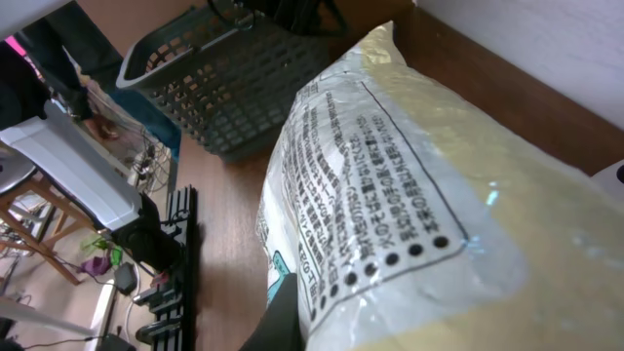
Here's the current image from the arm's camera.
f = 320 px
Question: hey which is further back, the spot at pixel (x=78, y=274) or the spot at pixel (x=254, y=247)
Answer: the spot at pixel (x=78, y=274)

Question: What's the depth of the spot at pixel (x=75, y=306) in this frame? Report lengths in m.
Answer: 2.014 m

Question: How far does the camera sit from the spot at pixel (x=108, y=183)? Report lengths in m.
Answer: 0.462 m

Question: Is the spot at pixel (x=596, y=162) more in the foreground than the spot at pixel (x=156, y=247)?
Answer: yes

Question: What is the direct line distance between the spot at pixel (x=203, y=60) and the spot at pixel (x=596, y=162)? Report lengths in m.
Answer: 0.652 m

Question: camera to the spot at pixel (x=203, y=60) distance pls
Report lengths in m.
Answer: 0.580 m

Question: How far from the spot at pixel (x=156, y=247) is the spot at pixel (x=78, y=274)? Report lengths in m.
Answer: 2.196 m

